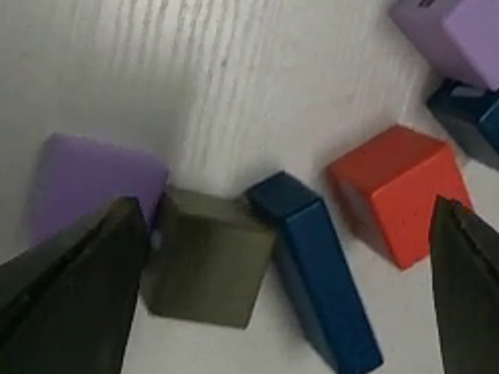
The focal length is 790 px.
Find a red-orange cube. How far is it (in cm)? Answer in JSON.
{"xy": [390, 178], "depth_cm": 22.6}
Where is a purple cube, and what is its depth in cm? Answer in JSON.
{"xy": [471, 15], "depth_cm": 22.4}
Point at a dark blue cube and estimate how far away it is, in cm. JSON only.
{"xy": [310, 253], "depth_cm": 22.1}
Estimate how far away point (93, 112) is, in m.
0.22
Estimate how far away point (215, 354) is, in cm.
24.7
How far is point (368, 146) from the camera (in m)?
0.25
